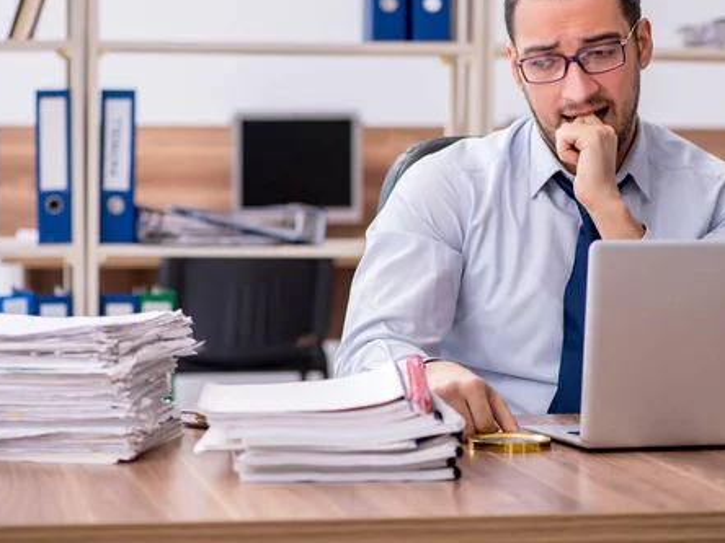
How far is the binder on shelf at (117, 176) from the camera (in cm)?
295.1
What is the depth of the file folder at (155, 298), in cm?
306.8
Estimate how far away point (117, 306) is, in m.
3.006
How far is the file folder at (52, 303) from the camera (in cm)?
293.9
